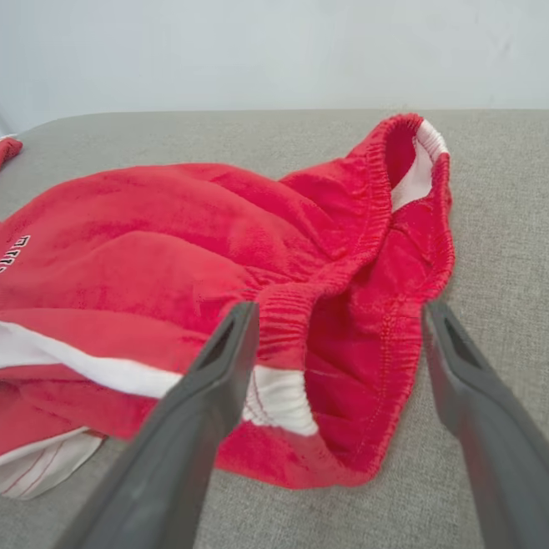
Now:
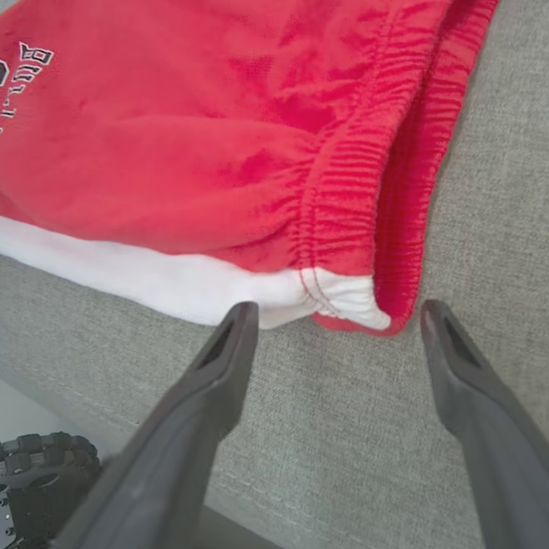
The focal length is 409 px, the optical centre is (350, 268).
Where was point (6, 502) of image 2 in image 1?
out of view
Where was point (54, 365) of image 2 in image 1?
out of view
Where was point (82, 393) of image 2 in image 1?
out of view
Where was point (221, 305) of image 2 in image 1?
out of view
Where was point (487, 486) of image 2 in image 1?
on the gripper
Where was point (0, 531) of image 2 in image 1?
out of view
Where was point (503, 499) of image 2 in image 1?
on the gripper
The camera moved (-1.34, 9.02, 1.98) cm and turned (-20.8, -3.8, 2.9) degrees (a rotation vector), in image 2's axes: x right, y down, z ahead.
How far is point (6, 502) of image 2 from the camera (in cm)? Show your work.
Match in image 1: out of view, so can't triangulate
Depth ≈ 34.5 cm
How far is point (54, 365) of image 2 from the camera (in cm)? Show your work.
Match in image 1: out of view, so can't triangulate
Depth ≈ 18.3 cm
